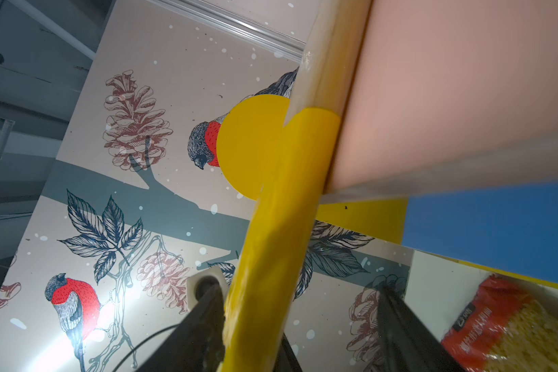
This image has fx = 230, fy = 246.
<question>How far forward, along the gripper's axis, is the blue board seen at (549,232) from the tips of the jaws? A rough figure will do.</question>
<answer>12 centimeters.</answer>
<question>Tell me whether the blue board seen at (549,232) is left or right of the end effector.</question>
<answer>Right.</answer>
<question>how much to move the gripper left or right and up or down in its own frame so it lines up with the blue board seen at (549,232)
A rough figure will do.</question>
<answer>26 centimeters right, 8 centimeters down.</answer>
